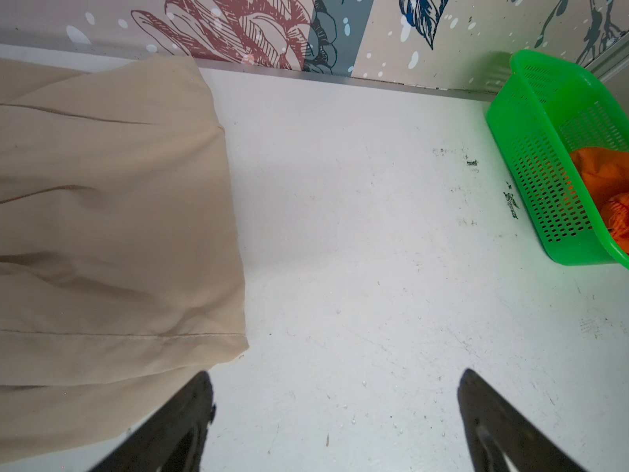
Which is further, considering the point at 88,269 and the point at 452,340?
the point at 452,340

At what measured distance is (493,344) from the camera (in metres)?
0.321

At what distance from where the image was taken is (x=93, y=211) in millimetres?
234

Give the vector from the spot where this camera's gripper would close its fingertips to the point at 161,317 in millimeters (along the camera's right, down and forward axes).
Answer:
(-125, 10, 124)

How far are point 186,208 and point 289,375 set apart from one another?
17.4cm

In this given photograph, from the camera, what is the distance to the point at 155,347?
0.670ft

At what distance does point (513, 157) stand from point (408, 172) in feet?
0.720

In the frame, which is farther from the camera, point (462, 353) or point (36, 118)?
point (462, 353)

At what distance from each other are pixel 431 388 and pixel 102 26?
54.8 centimetres

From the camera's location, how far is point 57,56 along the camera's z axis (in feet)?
1.000

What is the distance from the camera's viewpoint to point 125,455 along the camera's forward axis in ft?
0.216

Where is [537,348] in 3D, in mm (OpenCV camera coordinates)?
(301, 141, 336)

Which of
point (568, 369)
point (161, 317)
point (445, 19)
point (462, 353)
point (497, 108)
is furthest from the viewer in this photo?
point (497, 108)

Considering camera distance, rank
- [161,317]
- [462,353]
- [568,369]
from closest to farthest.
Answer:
[161,317], [462,353], [568,369]

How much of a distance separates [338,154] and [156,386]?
299mm

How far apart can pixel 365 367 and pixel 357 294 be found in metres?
0.070

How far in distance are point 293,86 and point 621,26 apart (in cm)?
66.3

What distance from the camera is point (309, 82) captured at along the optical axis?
0.395 metres

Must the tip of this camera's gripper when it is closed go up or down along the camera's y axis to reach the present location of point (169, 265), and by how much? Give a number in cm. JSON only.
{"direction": "up", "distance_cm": 2.6}

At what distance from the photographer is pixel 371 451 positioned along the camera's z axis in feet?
0.811

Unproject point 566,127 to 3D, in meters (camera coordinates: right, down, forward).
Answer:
(0.543, -0.219, 0.523)

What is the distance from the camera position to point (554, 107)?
1.697 feet

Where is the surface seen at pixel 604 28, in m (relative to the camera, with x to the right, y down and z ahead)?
(0.569, -0.378, 0.464)

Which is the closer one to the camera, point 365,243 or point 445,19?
point 365,243

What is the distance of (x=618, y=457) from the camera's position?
1.021ft

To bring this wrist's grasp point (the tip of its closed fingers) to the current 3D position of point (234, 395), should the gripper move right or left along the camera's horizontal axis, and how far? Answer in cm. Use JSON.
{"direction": "left", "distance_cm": 7.4}

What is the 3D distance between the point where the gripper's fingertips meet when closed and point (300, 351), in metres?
0.178
